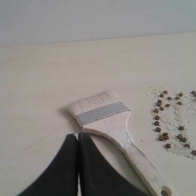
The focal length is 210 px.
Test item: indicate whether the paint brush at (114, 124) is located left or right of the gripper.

Right

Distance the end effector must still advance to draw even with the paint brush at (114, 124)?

0.210 metres

